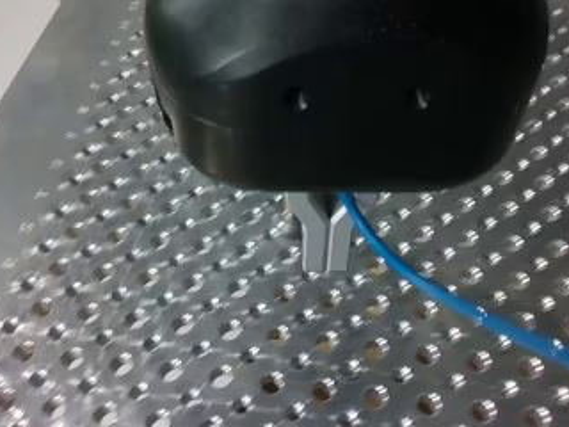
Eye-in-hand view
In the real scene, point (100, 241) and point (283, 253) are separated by 85 millimeters, point to point.
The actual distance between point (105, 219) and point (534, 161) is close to 216 millimeters.
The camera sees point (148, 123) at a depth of 295 millimeters.
